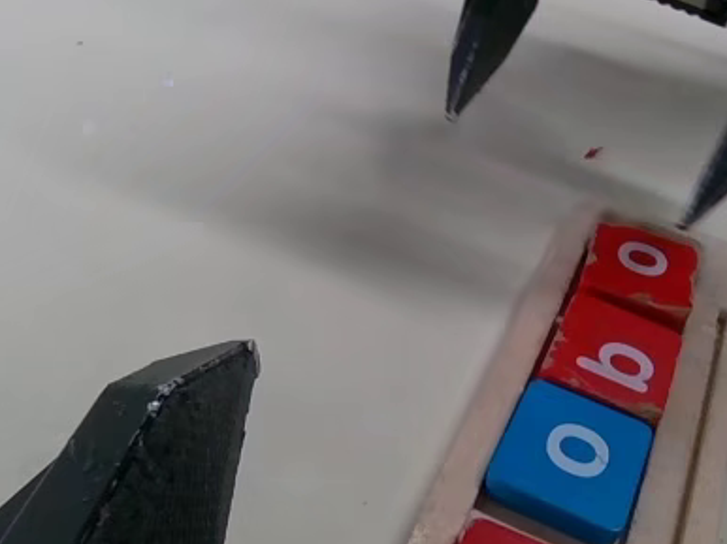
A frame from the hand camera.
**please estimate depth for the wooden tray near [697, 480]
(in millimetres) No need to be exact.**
162 mm, roughly.

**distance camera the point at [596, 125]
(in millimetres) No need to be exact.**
275 mm from the camera.

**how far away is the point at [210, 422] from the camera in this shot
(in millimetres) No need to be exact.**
That's 87 mm.

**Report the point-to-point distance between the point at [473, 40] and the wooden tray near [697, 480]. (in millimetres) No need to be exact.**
Best guess: 137 mm.

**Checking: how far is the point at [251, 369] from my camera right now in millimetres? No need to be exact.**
Its depth is about 105 mm.

